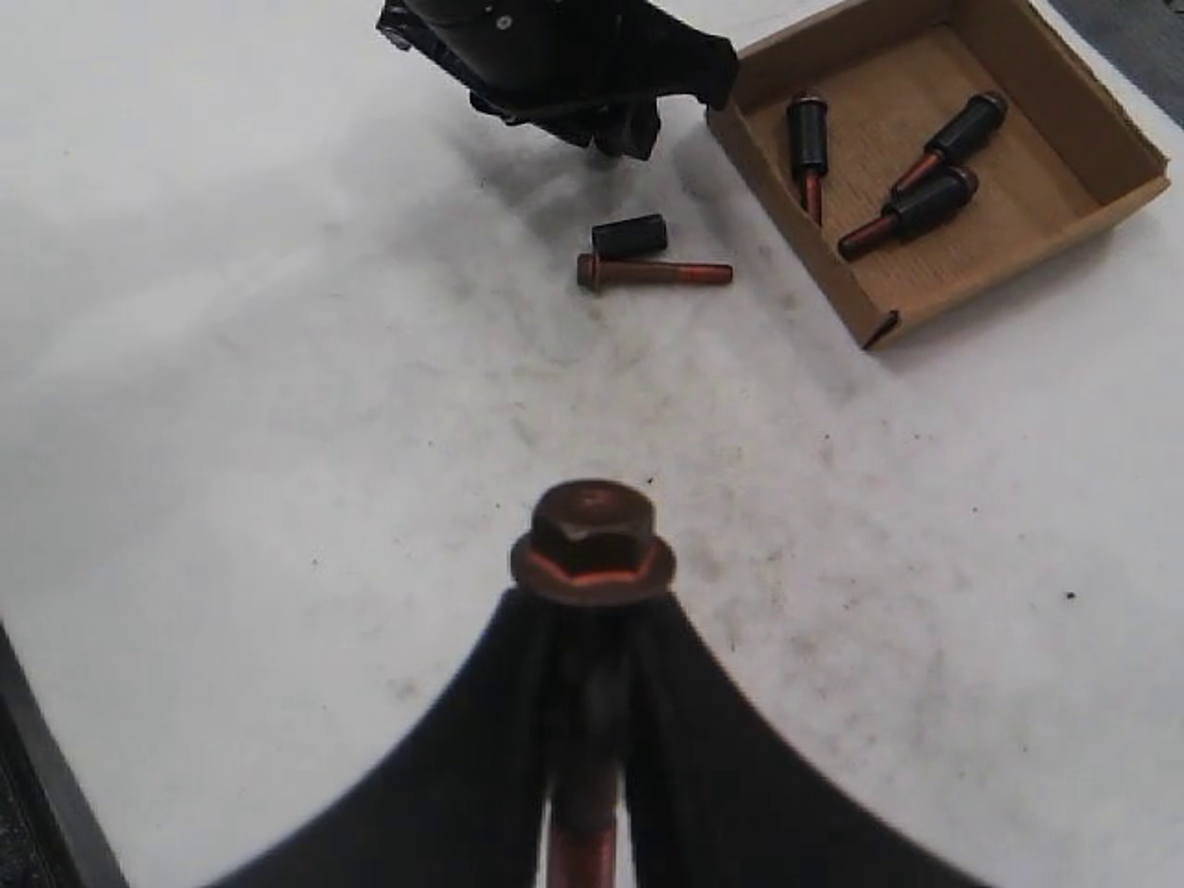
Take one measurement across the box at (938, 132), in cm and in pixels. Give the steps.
Physical size ≈ 16.2 cm
Edges: (784, 235), (1067, 46)
Size in pixels = √((1067 − 784)² + (235 − 46)²) = 340 px
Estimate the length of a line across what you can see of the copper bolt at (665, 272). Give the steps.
Physical size ≈ 7.3 cm
Edges: (578, 272), (733, 272)
Size in pixels = 733 − 578 = 155 px
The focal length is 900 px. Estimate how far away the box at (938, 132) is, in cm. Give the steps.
Distance = focal length × physical size / size in pixels = 900 × 16.2 / 340 = 42.9 cm
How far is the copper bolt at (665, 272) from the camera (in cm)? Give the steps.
Distance = focal length × physical size / size in pixels = 900 × 7.3 / 155 = 42.4 cm
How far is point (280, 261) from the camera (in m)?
0.433
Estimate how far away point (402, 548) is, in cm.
38.7
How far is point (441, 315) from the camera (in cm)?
42.4
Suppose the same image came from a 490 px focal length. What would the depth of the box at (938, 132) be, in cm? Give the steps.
Distance = focal length × physical size / size in pixels = 490 × 16.2 / 340 = 23.3 cm
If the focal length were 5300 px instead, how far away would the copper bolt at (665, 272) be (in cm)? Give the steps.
Distance = focal length × physical size / size in pixels = 5300 × 7.3 / 155 = 249.6 cm
